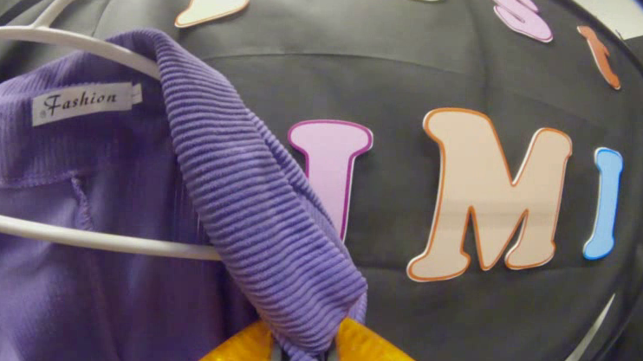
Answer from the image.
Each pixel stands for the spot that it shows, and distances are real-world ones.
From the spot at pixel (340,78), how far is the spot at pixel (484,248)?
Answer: approx. 40.9 cm
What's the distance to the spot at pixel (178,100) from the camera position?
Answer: approx. 8.9 cm
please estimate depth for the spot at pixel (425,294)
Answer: approx. 40.9 cm
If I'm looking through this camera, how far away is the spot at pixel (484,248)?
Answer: approx. 40.4 cm
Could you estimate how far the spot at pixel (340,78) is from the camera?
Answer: approx. 43.9 cm
